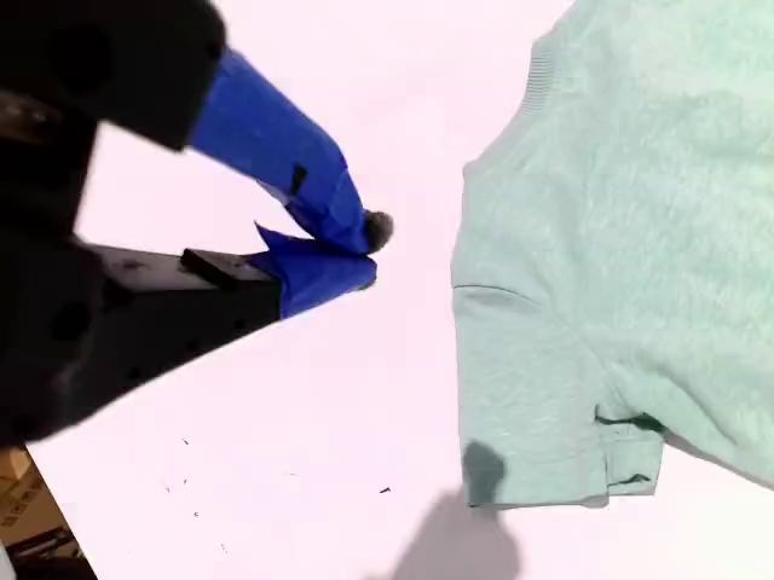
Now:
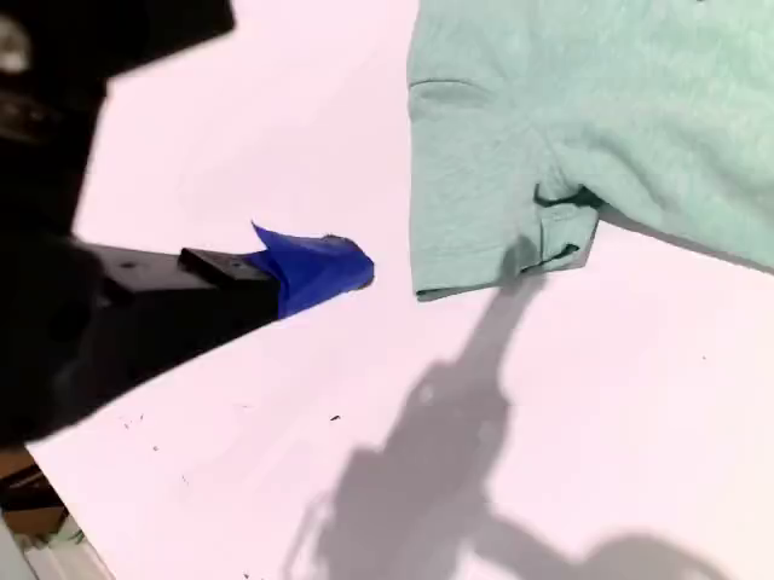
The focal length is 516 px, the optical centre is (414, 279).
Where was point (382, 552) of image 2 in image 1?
out of view
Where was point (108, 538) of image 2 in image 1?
out of view
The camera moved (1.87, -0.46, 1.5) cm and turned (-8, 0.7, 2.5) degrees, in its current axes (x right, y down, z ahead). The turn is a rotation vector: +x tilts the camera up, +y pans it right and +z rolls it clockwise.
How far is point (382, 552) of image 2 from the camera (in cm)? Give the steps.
Same point in image 1: out of view, so can't triangulate
Estimated depth ~ 18.3 cm
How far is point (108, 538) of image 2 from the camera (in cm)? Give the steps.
Same point in image 1: out of view, so can't triangulate
Estimated depth ~ 28.4 cm
